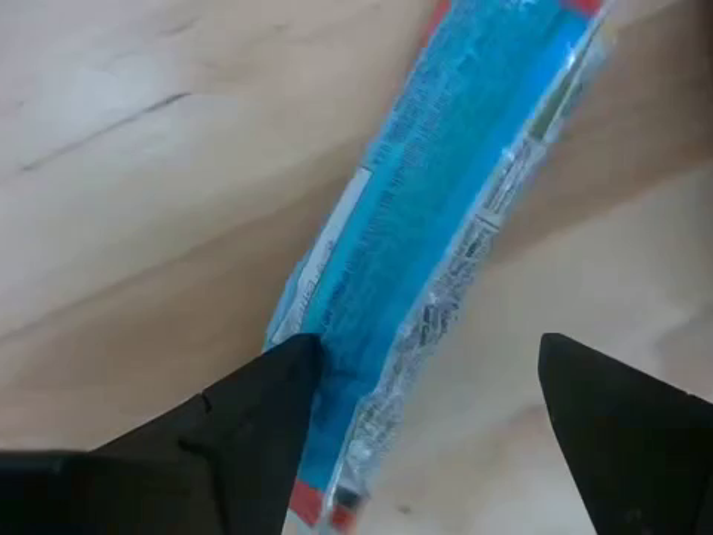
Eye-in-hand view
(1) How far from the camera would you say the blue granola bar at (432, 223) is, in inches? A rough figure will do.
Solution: I'd say 4 inches.
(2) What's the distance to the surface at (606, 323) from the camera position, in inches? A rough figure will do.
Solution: The depth is 5 inches.
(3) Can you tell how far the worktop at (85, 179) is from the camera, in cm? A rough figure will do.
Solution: Roughly 11 centimeters.
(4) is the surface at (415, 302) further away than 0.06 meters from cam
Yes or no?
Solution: Yes
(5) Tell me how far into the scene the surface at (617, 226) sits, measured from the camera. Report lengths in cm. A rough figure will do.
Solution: 13 centimeters from the camera.
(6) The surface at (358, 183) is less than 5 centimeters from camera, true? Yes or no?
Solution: No
